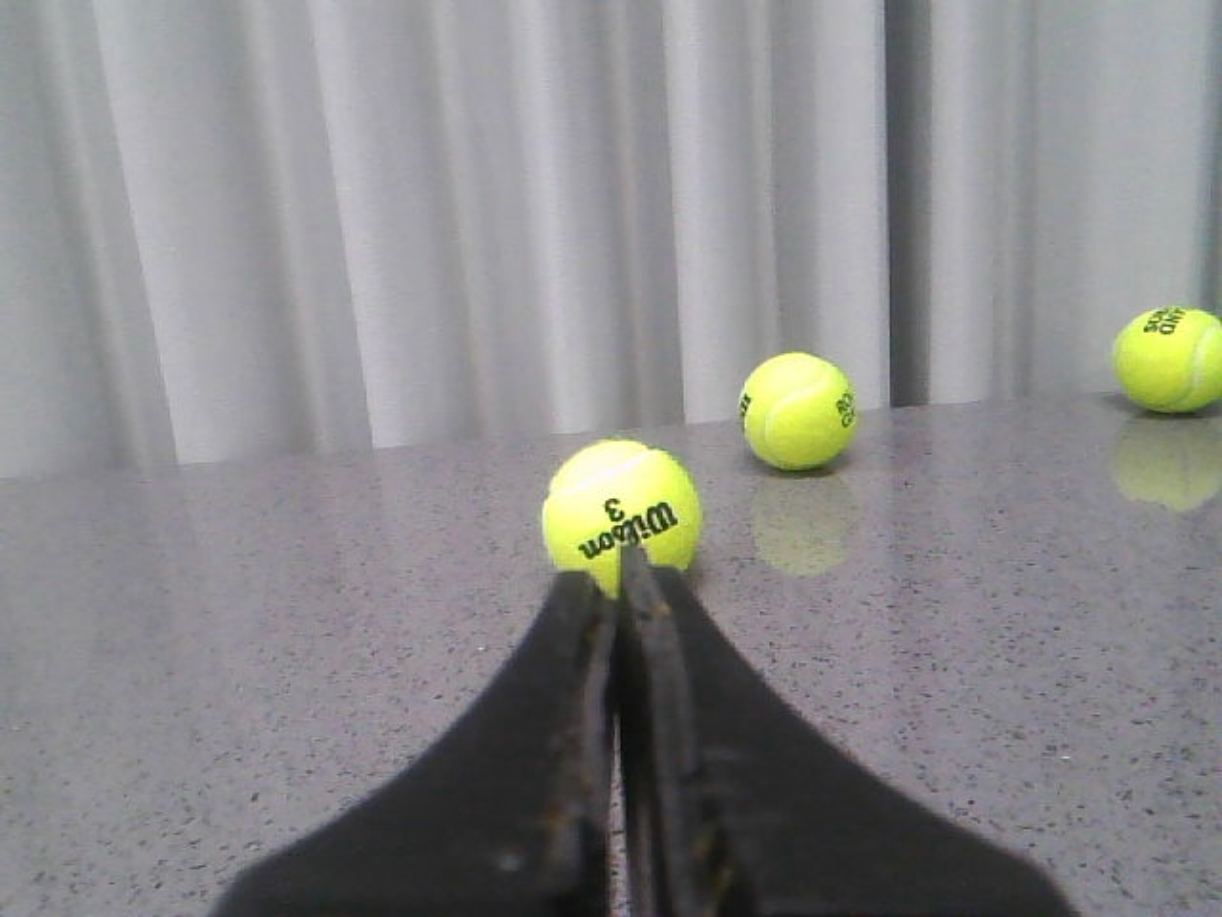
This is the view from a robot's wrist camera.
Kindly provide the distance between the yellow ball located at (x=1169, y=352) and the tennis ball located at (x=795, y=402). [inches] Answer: Around 9.2 in
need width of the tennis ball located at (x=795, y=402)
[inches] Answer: Around 2.4 in
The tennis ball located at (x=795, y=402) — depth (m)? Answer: Around 0.514 m
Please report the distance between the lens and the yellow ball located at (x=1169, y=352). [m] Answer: Around 0.558 m
